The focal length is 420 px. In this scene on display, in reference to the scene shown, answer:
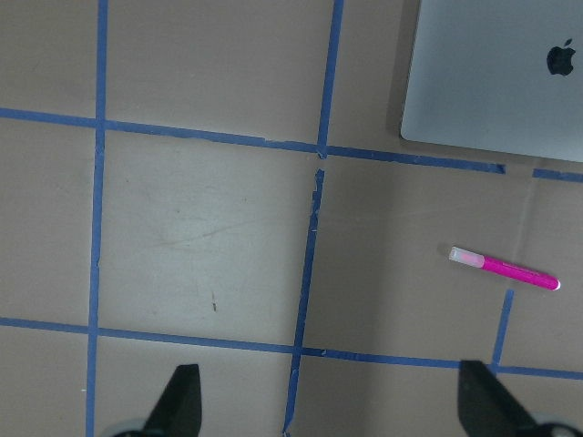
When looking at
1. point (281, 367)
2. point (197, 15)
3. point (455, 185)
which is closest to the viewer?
point (197, 15)

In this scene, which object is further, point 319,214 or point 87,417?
point 87,417

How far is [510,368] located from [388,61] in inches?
15.50

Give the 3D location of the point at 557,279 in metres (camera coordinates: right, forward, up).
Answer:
(0.308, 0.493, -0.070)

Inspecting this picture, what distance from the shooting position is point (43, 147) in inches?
18.07

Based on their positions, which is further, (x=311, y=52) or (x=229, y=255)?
(x=229, y=255)

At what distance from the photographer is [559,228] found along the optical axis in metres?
0.485

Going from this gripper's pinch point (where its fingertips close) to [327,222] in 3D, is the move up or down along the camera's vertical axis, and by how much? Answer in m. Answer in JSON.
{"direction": "up", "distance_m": 0.055}

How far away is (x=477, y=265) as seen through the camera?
0.482 meters

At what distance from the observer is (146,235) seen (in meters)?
0.479

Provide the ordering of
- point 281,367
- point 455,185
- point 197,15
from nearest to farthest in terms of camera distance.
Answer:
point 197,15 → point 455,185 → point 281,367

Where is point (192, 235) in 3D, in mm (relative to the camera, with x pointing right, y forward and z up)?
(-115, 480, -17)

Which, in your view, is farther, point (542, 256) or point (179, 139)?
point (542, 256)

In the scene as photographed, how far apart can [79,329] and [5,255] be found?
119 millimetres

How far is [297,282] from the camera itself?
0.492 metres

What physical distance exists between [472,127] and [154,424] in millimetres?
440

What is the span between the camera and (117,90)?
1.475 ft

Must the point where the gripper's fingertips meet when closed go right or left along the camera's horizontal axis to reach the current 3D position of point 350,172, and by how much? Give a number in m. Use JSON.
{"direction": "right", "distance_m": 0.050}

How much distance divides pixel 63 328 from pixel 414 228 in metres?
0.427

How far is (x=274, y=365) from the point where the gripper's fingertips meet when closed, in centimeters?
37.2

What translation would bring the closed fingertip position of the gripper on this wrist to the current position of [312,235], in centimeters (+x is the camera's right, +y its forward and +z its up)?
(0.9, 32.2, 4.0)

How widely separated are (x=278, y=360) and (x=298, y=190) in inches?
8.19

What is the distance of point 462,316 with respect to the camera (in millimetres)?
504

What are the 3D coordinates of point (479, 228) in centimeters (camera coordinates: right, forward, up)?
(21.3, 48.4, -1.0)

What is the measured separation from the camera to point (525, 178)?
1.556 feet

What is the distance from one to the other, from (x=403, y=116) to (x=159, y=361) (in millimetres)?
399

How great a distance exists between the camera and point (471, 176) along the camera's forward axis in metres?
0.473
